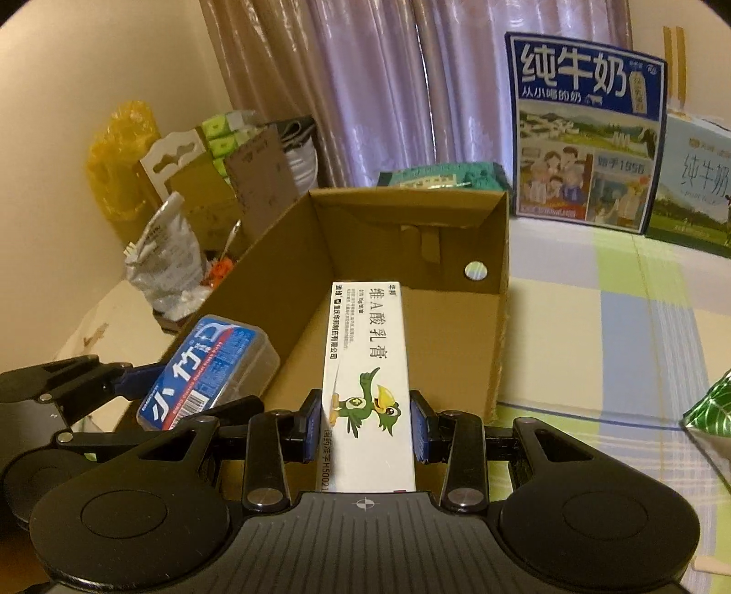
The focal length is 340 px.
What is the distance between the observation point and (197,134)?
1142 millimetres

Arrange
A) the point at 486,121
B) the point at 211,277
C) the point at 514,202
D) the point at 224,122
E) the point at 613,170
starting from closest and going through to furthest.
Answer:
1. the point at 613,170
2. the point at 514,202
3. the point at 211,277
4. the point at 224,122
5. the point at 486,121

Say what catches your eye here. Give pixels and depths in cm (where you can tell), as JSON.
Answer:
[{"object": "open cardboard box", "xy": [498, 320]}, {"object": "white ointment box", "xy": [368, 365], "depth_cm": 13.8}]

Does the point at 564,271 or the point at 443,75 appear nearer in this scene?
the point at 564,271

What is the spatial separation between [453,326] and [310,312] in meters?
0.161

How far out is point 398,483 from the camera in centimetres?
10.5

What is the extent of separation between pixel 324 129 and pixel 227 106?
608 mm

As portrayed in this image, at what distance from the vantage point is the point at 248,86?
4.514 feet

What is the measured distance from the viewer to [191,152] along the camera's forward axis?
44.22 inches

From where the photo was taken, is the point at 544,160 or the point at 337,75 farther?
the point at 337,75

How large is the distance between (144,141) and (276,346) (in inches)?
46.44

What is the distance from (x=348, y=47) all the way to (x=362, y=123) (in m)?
0.367

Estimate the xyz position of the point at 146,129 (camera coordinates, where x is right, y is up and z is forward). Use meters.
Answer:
(-0.845, 0.714, 0.974)

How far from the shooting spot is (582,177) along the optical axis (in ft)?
1.246

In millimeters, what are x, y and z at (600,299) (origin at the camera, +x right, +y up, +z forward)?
(273, 16, 329)

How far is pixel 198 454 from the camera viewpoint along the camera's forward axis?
0.067 meters

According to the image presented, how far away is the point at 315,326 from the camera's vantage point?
0.383 metres

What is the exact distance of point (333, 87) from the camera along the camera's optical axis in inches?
48.53
